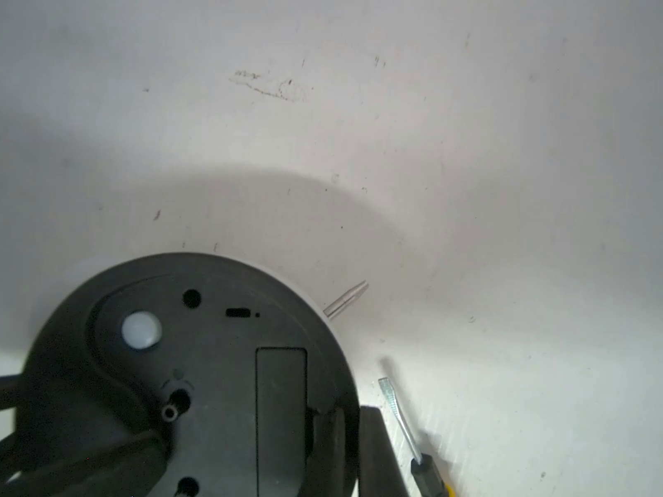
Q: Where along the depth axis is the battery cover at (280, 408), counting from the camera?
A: Estimated at 9.4 cm.
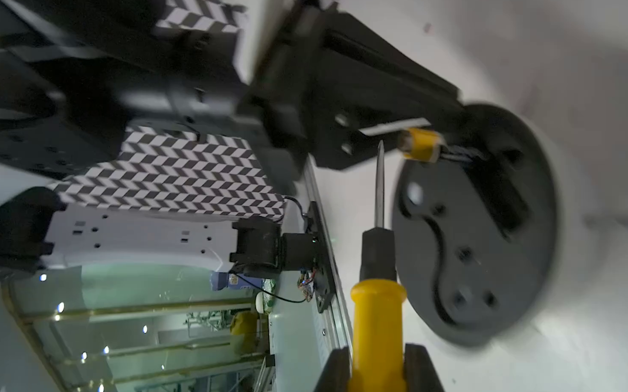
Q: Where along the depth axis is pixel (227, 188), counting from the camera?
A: Estimated at 74.3 cm.
